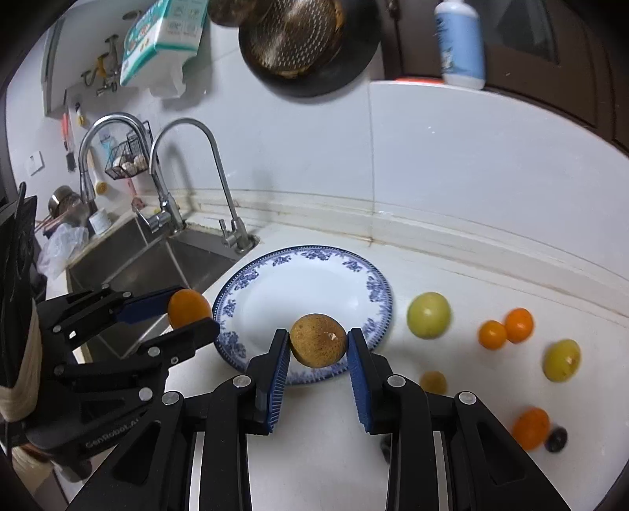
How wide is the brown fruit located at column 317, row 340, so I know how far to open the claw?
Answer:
Approx. 1.0 in
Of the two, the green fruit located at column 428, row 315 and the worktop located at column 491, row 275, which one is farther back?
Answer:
The worktop
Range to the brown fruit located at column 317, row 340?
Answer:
Approx. 4.2 in
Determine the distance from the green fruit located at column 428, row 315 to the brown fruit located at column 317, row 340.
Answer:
Approx. 6.1 in
